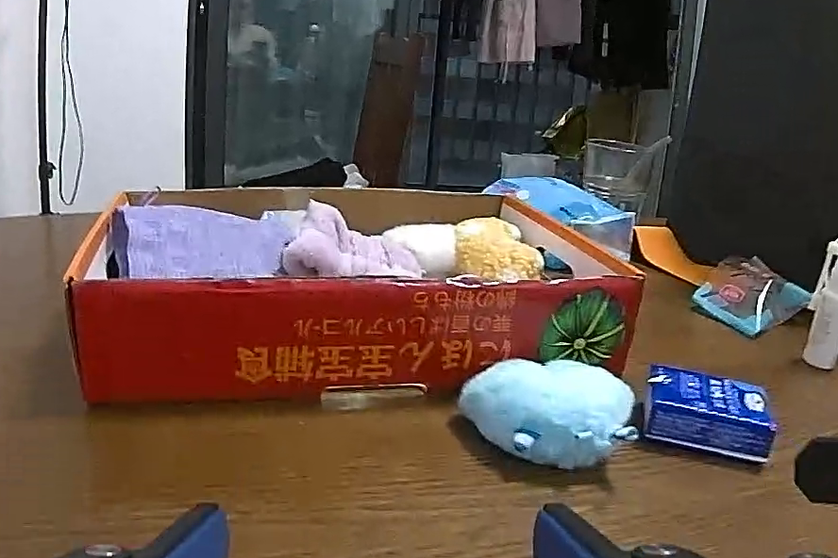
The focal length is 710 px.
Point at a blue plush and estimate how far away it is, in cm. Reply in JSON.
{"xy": [561, 414], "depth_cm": 31.7}
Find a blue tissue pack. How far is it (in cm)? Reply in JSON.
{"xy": [693, 410], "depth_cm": 34.4}
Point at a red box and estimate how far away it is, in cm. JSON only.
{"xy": [278, 337], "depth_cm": 35.4}
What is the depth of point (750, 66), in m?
0.613
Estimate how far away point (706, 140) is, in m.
0.702
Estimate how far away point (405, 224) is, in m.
0.569
